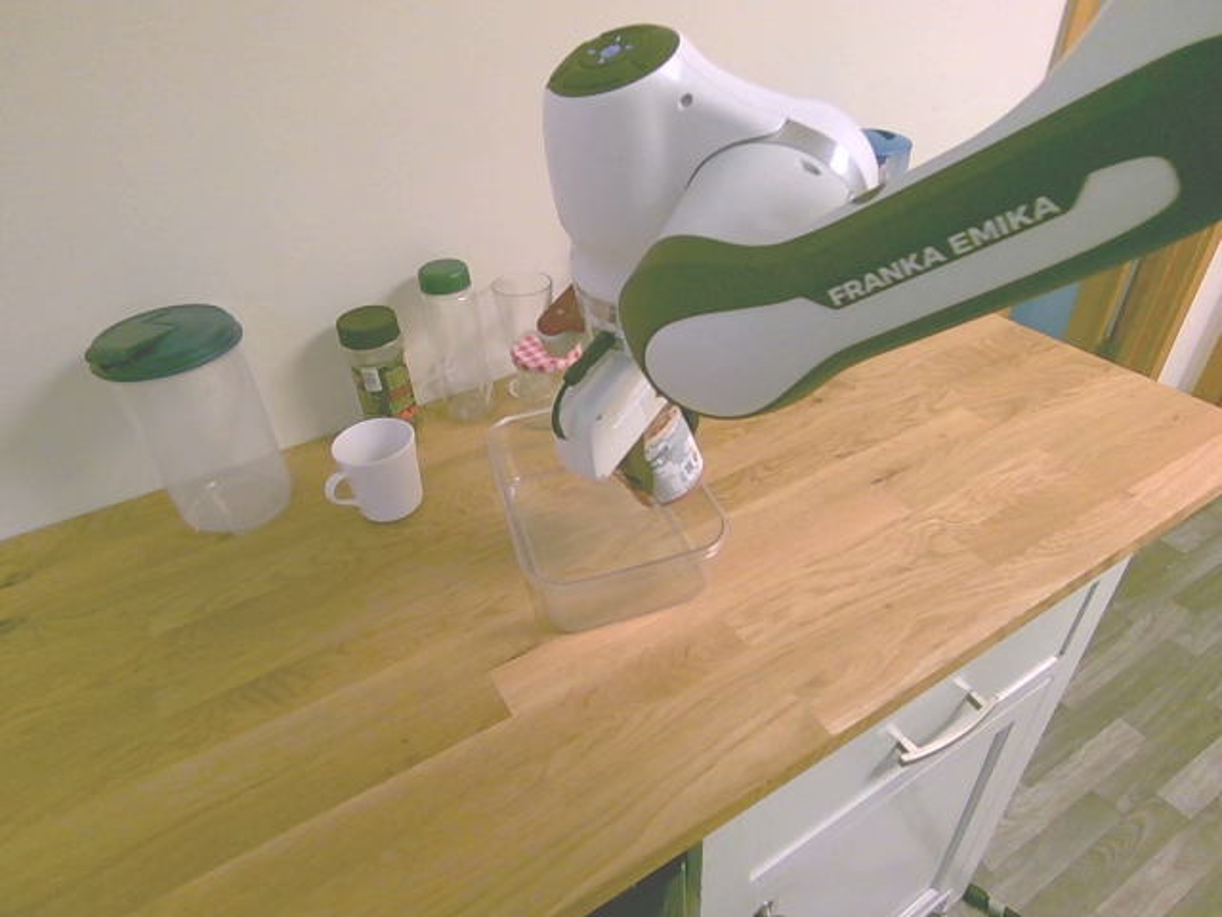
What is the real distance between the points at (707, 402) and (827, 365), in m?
0.060
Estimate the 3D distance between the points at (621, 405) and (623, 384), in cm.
2.1
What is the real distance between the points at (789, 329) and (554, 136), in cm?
17.6
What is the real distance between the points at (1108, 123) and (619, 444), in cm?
34.6
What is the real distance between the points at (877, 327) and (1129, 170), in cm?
9.7
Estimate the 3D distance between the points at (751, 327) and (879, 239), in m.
0.064
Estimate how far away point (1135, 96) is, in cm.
22.9
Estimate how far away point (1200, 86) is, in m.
0.221
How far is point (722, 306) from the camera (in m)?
0.322
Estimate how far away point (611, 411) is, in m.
0.501
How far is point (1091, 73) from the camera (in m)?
0.241
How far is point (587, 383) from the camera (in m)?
0.487
